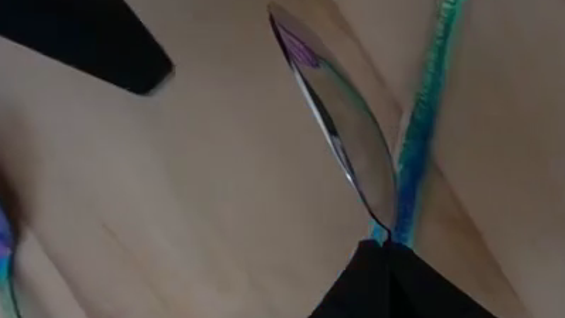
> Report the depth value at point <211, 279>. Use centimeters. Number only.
15.5
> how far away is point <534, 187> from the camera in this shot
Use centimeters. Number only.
11.3
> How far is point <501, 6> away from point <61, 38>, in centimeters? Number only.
9.7
